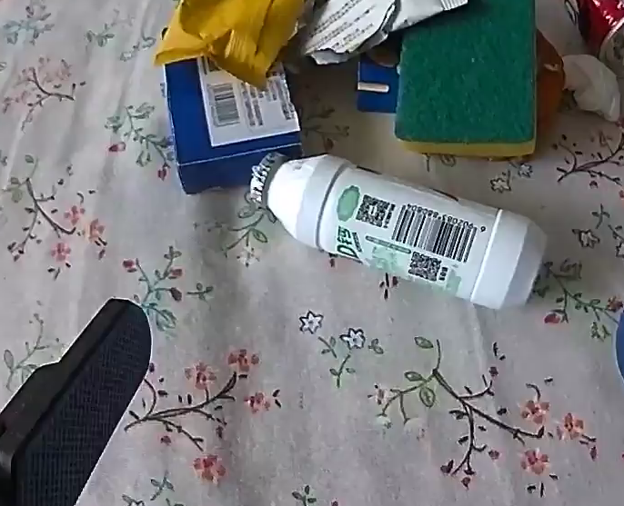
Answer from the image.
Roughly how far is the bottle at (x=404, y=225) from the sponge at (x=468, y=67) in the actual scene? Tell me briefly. 7.5 cm or so.
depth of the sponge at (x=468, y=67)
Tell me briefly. I'd say 21.5 cm.
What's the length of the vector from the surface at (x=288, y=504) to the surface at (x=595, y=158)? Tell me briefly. 20.6 cm or so.
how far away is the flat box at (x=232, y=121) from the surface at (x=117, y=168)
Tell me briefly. It's about 6.8 cm.
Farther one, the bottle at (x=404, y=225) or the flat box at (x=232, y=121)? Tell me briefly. It would be the flat box.
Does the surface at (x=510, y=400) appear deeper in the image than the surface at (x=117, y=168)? No
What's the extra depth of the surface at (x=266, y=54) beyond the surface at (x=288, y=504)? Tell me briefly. About 5.0 cm.
